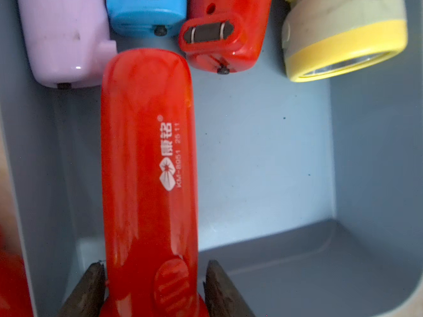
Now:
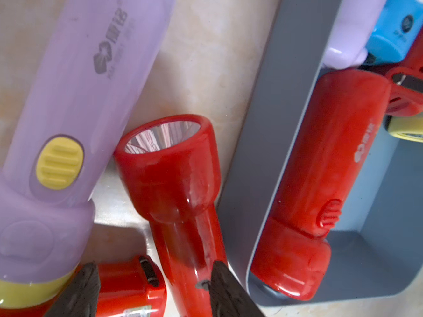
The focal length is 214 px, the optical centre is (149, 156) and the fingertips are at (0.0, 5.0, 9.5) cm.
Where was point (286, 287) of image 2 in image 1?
out of view
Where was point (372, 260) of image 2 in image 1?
[361, 256]
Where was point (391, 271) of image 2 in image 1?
[391, 268]
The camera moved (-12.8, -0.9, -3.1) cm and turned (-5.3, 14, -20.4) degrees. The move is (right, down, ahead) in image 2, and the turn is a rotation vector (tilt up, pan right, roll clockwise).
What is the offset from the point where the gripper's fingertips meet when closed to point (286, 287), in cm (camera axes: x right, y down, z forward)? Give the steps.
Match in image 1: out of view, so can't triangulate
Depth by eye ≈ 11.5 cm
Right of the camera ≈ 7.4 cm
Down from the camera ≈ 6.6 cm
From the fingertips = (right, down, depth) − fingertips = (7.4, 6.6, 11.5) − (0.0, 5.0, 9.5) = (7.4, 1.6, 2.0) cm
Between the fingers? no
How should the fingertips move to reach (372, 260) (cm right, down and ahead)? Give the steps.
Match in image 1: (361, 256)
Lens distortion: small
Without the rotation = (361, 256) rotated by (5.3, -14, 20.4) degrees = (238, 266)
Shift in x = 238 − 372 = -134 px
Pixels from centre = 238 − 149 = 89 px
Depth = (focal length × move right − pixels from centre × move ahead) / shift = (214 × (-12.8) − 89 × (-3.1)) / (-134) = (-2739.2 − (-275.9)) / (-134) = -2463.3 / (-134) = 18.4 cm
Right of the camera ≈ 19.2 cm
Down from the camera ≈ 8.4 cm
From the fingertips = (right, down, depth) − fingertips = (19.2, 8.4, 18.4) − (0.0, 5.0, 9.5) = (19.2, 3.4, 8.9) cm
Between the fingers? no
